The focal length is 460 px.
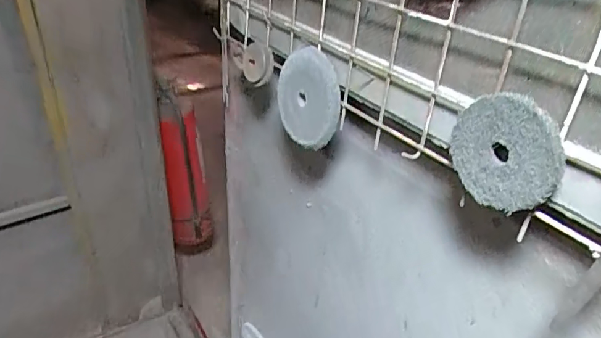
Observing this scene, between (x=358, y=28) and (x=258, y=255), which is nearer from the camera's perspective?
(x=358, y=28)

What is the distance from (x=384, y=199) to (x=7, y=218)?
1.01m

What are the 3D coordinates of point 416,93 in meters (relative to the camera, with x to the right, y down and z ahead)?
(0.104, -0.068, 0.418)

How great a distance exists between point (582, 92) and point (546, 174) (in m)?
0.06

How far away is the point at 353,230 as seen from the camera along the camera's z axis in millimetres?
687

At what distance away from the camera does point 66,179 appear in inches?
55.11

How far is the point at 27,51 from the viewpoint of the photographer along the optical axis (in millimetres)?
1166

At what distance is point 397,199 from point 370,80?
184 mm

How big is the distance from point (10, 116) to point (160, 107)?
1.327 feet

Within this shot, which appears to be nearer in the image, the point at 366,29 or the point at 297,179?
the point at 366,29

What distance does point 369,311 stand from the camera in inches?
28.77

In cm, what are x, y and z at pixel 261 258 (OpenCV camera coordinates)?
(-7.5, 17.3, 90.1)

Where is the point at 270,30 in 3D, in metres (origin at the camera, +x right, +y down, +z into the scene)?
(-0.040, -0.184, 0.617)

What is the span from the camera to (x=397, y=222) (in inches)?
24.34

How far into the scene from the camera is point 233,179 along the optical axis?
889 millimetres

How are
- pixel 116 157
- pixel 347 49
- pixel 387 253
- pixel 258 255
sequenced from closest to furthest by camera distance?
pixel 347 49
pixel 387 253
pixel 258 255
pixel 116 157

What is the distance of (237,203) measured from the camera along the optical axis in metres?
0.92

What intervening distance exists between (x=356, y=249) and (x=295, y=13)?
1.152 ft

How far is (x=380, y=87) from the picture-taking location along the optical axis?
46.3 centimetres

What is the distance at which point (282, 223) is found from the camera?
2.621ft

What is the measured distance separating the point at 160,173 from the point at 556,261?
138.7cm

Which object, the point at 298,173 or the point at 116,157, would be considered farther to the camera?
the point at 116,157

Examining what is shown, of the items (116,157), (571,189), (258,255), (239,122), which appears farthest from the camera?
(116,157)
